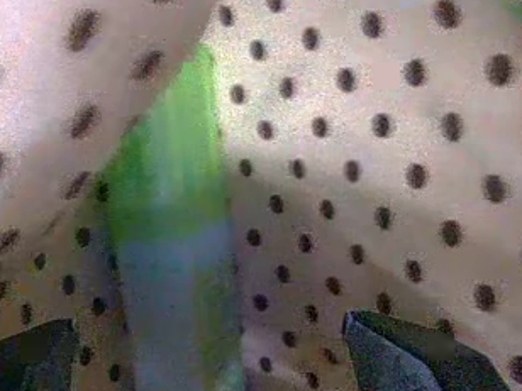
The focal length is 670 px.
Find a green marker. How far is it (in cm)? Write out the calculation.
Position in the image: (178, 383)
Endpoints: (129, 333), (239, 321)
Span in pixels = sqrt((239 - 129)**2 + (333 - 321)**2) = 111 px
Real span ~ 2.3 cm
Depth = focal length * real span / span in pixels = 670 * 2.3 / 111 = 13.9 cm
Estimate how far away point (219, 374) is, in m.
0.136
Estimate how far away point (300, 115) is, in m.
0.116
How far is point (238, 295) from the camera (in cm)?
14.1
